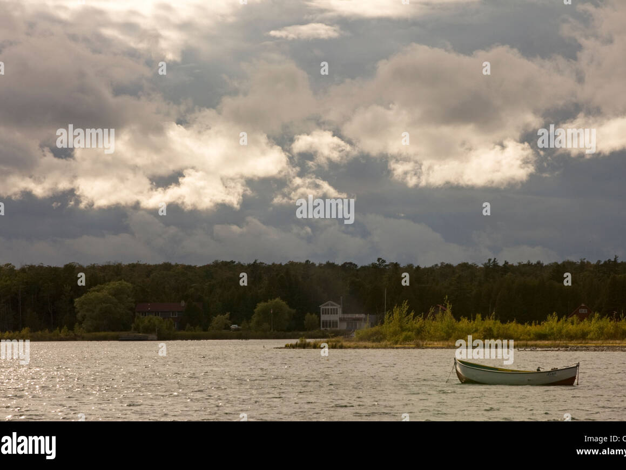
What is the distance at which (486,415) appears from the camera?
44889mm

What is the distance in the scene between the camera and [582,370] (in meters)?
77.1

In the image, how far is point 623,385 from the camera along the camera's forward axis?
61933 millimetres

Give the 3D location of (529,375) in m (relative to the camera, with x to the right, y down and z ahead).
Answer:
(17.89, 11.54, 59.30)

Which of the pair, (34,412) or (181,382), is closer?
(34,412)

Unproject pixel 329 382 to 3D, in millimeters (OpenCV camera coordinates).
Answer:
(1563, 13715, 67174)

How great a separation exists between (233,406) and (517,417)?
19275 mm

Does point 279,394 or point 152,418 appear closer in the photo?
point 152,418

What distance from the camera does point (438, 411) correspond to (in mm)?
46590

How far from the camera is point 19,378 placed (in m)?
80.2

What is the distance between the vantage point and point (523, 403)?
50.7 meters

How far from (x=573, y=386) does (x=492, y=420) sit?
2303 cm

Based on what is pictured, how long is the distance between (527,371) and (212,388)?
27048 mm

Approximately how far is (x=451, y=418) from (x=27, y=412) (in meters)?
28.1

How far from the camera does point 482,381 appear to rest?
202ft

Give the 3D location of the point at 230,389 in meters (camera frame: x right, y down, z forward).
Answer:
(-7.10, 13.27, 62.16)

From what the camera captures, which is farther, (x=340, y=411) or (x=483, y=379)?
(x=483, y=379)

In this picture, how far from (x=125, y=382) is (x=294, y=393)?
22304 millimetres

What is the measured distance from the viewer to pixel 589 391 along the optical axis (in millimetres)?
58101

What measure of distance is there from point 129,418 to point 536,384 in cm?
3336
